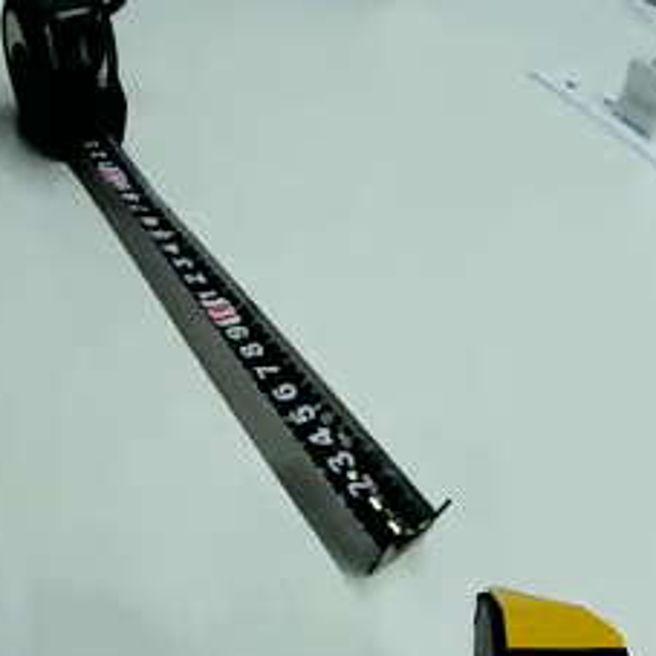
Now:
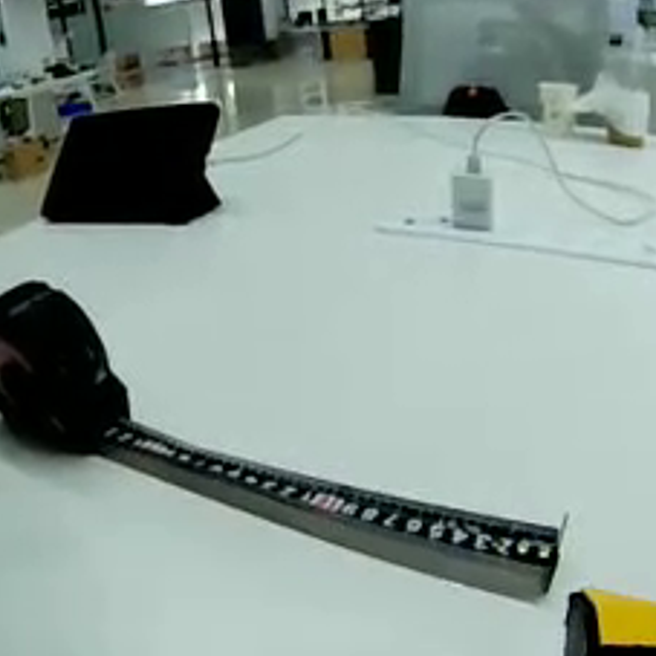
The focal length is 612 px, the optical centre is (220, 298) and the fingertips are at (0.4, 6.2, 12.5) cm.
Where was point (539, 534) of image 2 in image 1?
[408, 499]
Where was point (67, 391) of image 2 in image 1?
[63, 86]
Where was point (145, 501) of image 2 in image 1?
[71, 221]
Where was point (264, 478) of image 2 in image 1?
[186, 253]
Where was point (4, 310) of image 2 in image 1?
out of view
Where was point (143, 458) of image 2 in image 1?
[96, 180]
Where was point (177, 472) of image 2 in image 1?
[114, 207]
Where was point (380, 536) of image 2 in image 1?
[244, 381]
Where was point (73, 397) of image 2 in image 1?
[67, 94]
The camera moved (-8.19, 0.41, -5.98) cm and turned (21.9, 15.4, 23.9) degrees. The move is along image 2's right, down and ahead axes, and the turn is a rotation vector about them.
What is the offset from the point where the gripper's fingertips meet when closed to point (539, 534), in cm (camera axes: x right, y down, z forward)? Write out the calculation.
Match in image 1: (408, 499)
Lens distortion: too large to triangulate
Depth: about 20.5 cm
Right of the camera: about 12.6 cm
Down from the camera: about 9.3 cm
From the fingertips = (right, down, depth) - fingertips = (12.6, 9.3, 20.5) - (0.4, 6.2, 12.5) = (12.2, 3.1, 8.0) cm
If I closed now, would that point be between the fingertips? no
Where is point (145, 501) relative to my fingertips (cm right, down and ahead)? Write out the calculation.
Match in image 1: (71, 221)
Lens distortion: small
With the camera's turn undone = (71, 221) rotated by (-21.9, -15.4, -23.9) degrees = (-99, 577)
Parallax in x = -99 - 145 = -244 px
Pixels from centre = -99 - 220 = -319 px
Depth = (focal length * move right - pixels from centre * move ahead) / parallax = (612 * (-8.19) - (-319) * (-5.98)) / (-244) = (-5012.28 - 1907.62) / (-244) = -6919.9 / (-244) = 28.4 cm
Right of the camera: about -3.6 cm
Down from the camera: about 9.9 cm
From the fingertips = (right, down, depth) - fingertips = (-3.6, 9.9, 28.4) - (0.4, 6.2, 12.5) = (-4.0, 3.7, 15.9) cm
If I closed now, would that point be between the fingertips? no
